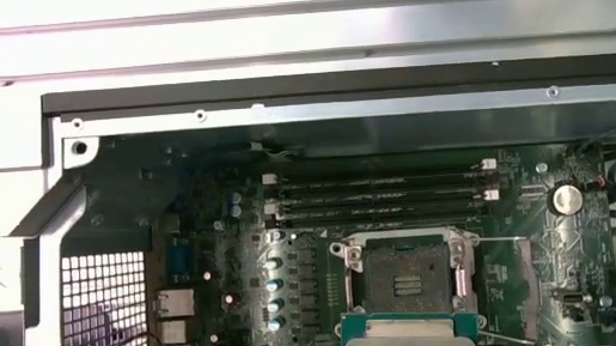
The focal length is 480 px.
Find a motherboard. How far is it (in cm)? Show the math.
Pixel: (282, 244)
Edge pixels: (157, 302), (613, 283)
Span in the image = √((613 - 157)² + (302 - 283)²) = 456 px
Actual span ≈ 30.0 cm
Distance = focal length × actual span / span in the image = 480 × 30.0 / 456 = 31.6 cm
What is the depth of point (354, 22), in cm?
36.6
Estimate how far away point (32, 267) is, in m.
0.200
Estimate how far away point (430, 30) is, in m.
0.363
